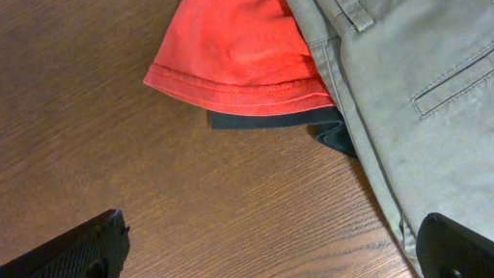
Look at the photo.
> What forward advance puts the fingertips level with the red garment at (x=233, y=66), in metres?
0.14
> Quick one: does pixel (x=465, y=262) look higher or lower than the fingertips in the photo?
lower
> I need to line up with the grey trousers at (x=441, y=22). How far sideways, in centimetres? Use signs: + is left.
-10
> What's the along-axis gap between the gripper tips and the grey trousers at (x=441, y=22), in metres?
0.12
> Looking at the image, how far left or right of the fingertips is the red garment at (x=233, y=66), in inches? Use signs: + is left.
+1
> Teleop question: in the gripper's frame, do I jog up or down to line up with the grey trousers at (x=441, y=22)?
up
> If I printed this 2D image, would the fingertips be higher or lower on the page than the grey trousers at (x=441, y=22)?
lower
